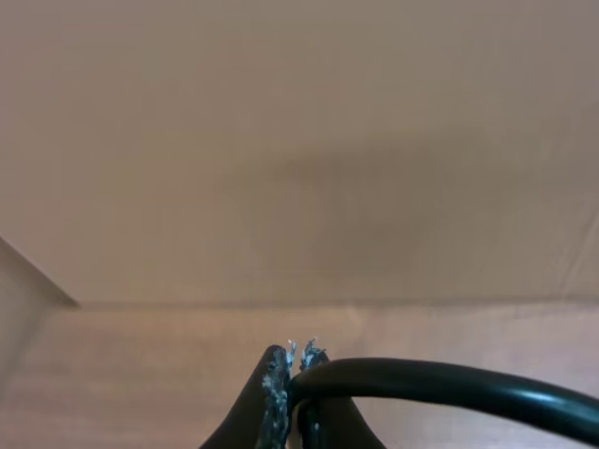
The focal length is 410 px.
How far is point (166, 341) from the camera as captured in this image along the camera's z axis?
55.7 centimetres

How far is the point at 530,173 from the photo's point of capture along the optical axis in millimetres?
336

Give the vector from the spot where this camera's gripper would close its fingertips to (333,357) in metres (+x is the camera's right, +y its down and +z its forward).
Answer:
(0.041, 0.125, 0.388)

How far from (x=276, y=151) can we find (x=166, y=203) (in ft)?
0.485

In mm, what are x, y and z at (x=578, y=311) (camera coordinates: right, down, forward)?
(312, 97, 445)

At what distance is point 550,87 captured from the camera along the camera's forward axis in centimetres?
27.9

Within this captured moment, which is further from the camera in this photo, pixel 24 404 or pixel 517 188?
pixel 24 404

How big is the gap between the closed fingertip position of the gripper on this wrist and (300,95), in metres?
0.253

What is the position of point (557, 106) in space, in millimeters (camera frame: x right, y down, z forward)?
(186, -85, 288)

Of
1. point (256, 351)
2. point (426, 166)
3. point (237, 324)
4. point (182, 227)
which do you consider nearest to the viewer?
point (426, 166)

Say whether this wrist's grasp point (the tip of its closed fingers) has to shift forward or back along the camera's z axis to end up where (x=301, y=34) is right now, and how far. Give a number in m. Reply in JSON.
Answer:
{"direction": "forward", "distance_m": 0.179}

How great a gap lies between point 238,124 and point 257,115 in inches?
0.77

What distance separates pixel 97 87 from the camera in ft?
1.080

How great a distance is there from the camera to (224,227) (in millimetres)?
447

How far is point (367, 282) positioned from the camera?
0.488 m

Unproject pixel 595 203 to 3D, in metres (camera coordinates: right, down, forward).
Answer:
(0.261, -0.018, 0.351)

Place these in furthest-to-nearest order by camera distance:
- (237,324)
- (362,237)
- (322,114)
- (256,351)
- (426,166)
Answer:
1. (237,324)
2. (256,351)
3. (362,237)
4. (426,166)
5. (322,114)

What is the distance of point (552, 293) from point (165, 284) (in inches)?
19.06

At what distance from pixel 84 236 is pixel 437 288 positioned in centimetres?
43.2

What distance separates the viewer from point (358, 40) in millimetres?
271

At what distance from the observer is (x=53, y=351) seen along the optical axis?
1.951ft

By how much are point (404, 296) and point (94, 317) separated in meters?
0.461

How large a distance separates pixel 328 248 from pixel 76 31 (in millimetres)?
300

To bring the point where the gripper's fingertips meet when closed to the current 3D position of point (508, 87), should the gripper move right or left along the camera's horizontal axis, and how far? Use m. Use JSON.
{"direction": "right", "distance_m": 0.147}

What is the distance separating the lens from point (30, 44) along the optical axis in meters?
0.306

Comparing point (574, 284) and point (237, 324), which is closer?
point (574, 284)

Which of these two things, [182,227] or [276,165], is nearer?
[276,165]
